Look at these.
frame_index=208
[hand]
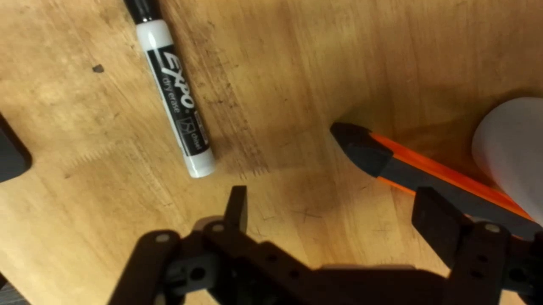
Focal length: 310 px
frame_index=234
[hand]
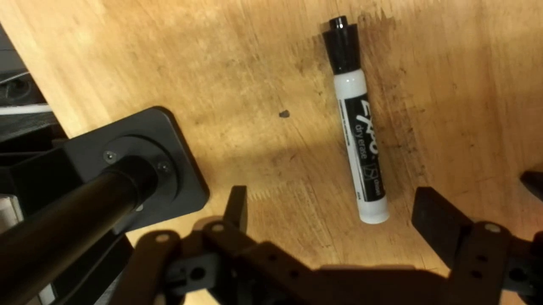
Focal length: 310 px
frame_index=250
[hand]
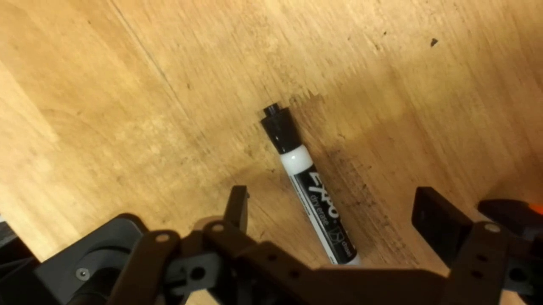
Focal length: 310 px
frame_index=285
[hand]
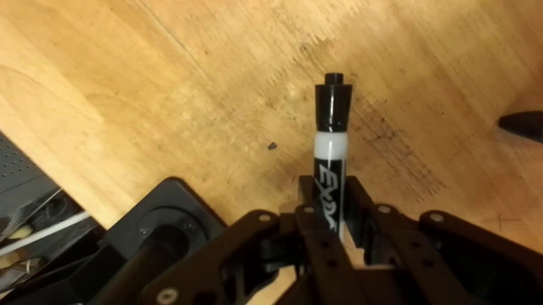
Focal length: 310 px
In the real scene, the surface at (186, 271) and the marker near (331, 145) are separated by 9.5 centimeters, point to point.
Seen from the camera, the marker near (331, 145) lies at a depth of 15.8 centimeters.
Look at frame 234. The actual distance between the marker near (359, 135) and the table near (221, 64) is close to 9.2 centimeters.
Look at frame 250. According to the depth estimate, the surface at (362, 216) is 20.0 centimeters from the camera.
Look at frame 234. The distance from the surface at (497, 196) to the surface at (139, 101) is 23.4 centimeters.
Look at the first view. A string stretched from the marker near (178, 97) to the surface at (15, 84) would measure 10.0 centimeters.
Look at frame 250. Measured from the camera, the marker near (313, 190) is 17.9 centimeters away.
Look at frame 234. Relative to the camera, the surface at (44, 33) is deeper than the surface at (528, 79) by 2.7 centimeters.
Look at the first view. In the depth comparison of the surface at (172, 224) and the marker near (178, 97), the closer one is the marker near (178, 97).
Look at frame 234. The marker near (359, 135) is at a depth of 17.3 centimeters.
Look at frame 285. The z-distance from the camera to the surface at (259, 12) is 19.6 centimeters.
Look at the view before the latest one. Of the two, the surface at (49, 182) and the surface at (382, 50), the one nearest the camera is the surface at (382, 50).
